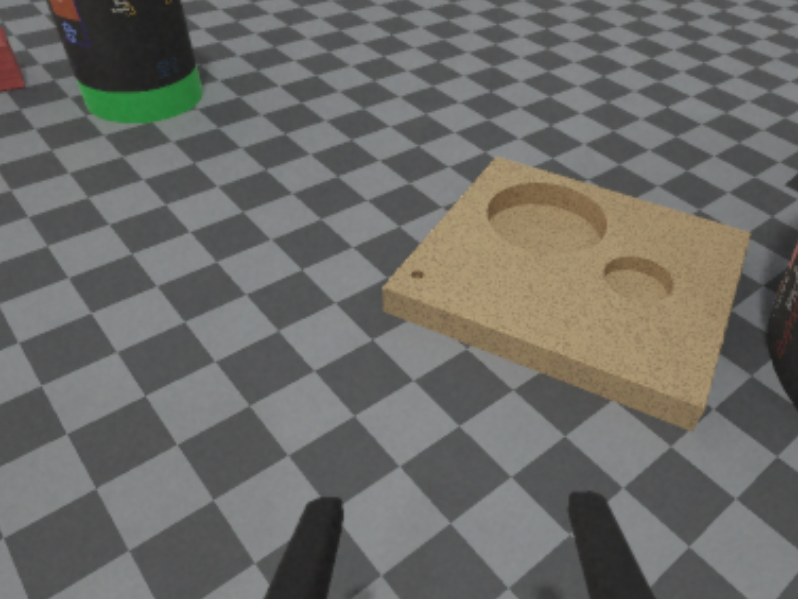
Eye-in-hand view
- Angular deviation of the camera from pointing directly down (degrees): 47 degrees
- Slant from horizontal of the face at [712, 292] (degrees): 0 degrees
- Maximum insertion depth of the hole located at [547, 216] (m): 0.01 m
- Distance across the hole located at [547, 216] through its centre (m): 0.05 m
